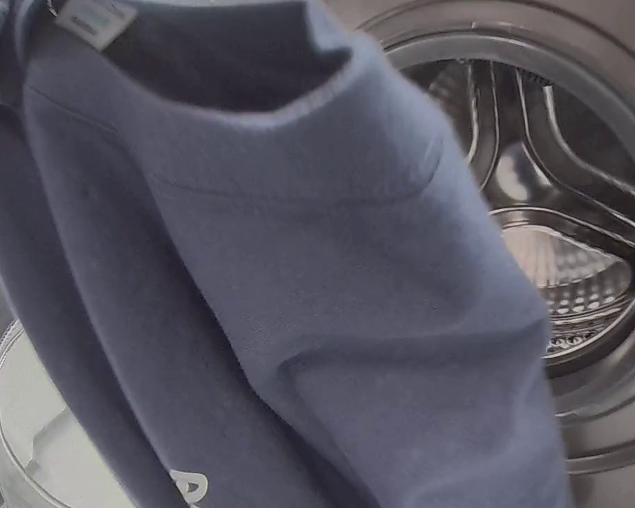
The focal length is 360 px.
### distance camera point (578, 270)
In inches, please.
17.9 inches.

### Tell me how far it is between point (626, 107) and point (623, 199). In inches, please.
12.5 inches.

### How far into the scene is point (623, 199), counting from the camera (inches)?
15.1 inches.

### How far is point (626, 107) from where the picture was taken (inches)?
6.3 inches.

### Out of point (598, 463) and point (604, 283), which is closer in?
Point (598, 463).

### Find the distance between point (502, 223) and point (604, 283). In inches, please.
7.0 inches.

### How far is point (511, 40) from me, looking through this camera (inches)?
7.3 inches.

